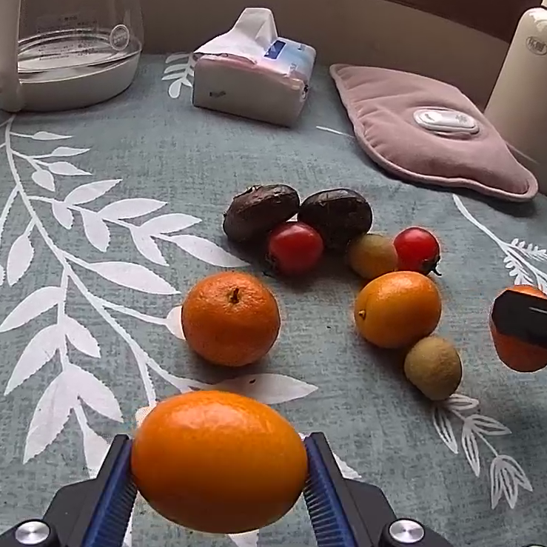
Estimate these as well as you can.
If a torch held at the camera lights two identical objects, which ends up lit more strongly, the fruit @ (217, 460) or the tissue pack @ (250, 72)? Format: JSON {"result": "the fruit"}
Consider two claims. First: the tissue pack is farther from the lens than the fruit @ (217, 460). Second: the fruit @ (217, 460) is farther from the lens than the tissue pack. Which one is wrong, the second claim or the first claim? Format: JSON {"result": "the second claim"}
